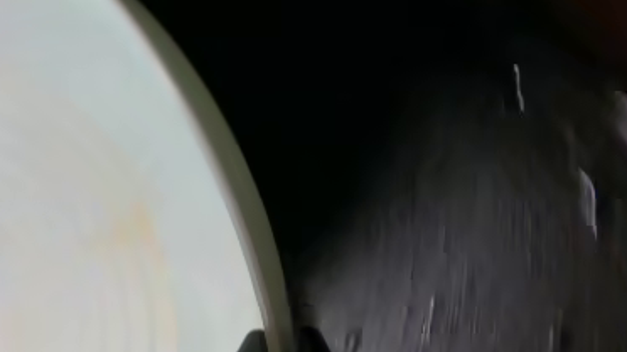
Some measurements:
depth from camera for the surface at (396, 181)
It's 5.6 inches away.
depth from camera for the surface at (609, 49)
It's 4.9 inches away.
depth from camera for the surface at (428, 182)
It's 5.6 inches away.
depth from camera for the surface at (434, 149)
It's 5.5 inches away.
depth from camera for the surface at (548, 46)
It's 5.0 inches away.
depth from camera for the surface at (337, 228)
It's 5.9 inches away.
